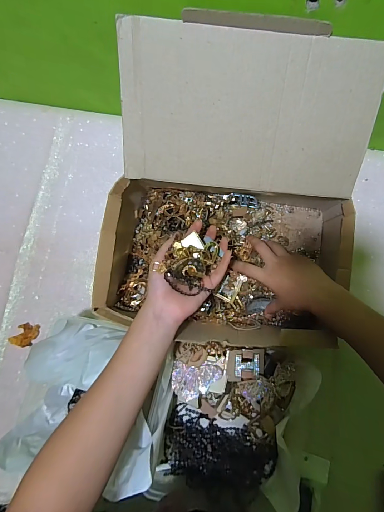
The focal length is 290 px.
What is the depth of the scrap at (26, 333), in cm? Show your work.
Opposite edges: (8, 338), (37, 338)
Real size ≈ 4.6 cm
Size in the image = 37 − 8 = 29 px
Depth = focal length × real size / size in the image = 290 × 4.6 / 29 = 46.0 cm
